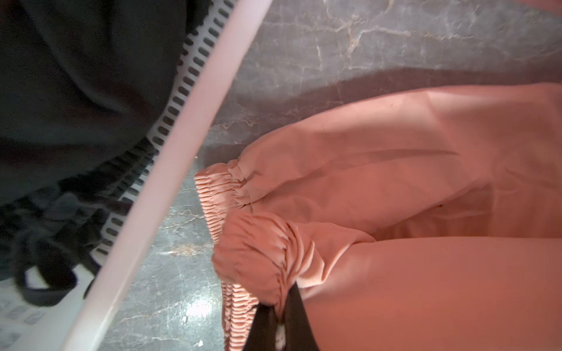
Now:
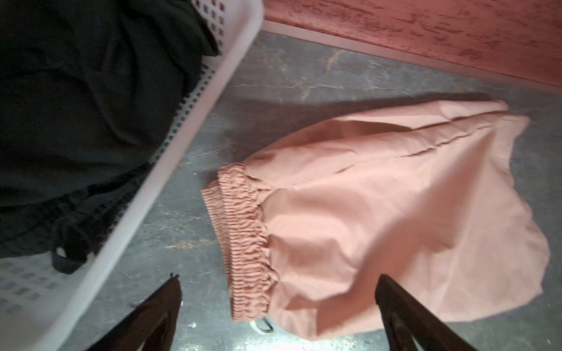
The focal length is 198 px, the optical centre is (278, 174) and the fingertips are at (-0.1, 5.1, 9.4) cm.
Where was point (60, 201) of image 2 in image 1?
[19, 204]
